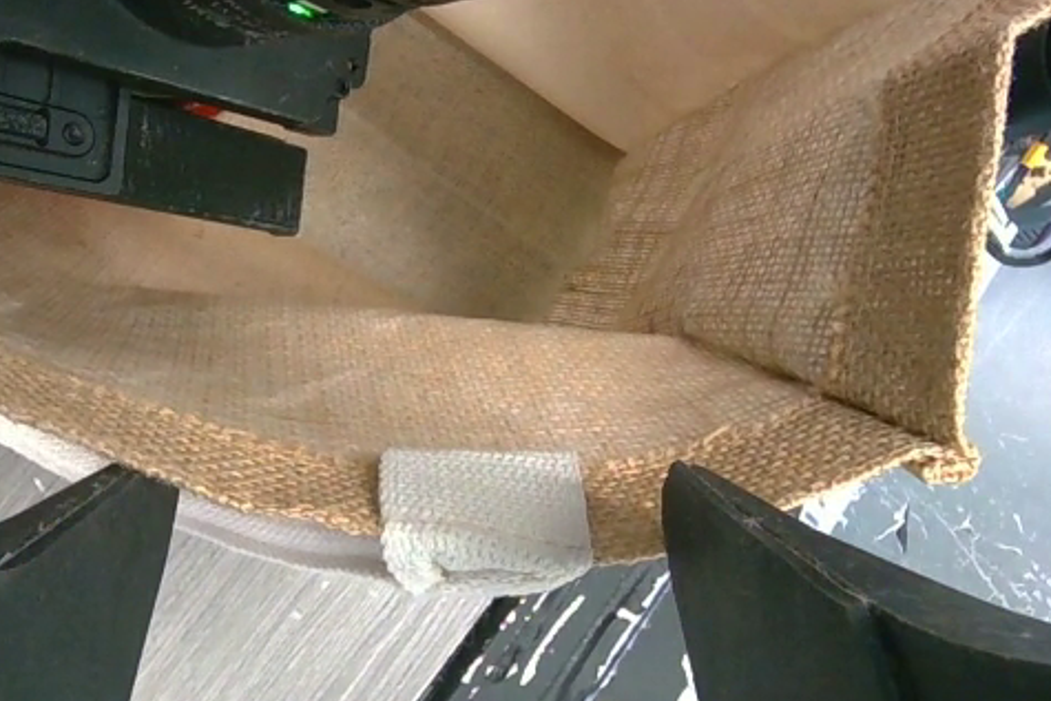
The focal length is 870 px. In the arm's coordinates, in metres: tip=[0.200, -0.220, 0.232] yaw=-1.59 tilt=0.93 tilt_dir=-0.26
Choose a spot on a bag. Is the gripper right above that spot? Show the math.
Bag: at (357, 383)
Spot straight below the gripper: (416, 474)
Gap right in the picture ≈ -0.003 m
Gap up in the picture ≈ 0.015 m
Picture right, in the arm's axes = (cos(yaw), sin(yaw)) = (cos(-1.59), sin(-1.59)) = (-0.019, -1.000)
Picture up, in the arm's axes = (-sin(yaw), cos(yaw)) = (1.000, -0.019)
Move = gap right * picture right + gap up * picture up = -0.003 * (-0.019, -1.000) + 0.015 * (1.000, -0.019) = (0.015, 0.003) m
New position = tip + move = (0.200, -0.220) + (0.015, 0.003) = (0.215, -0.217) m
Length of the move = sqrt(0.015^2 + 0.003^2) = 0.015 m
Lined up (within 0.02 m)? 0.015 < 0.02, so yes
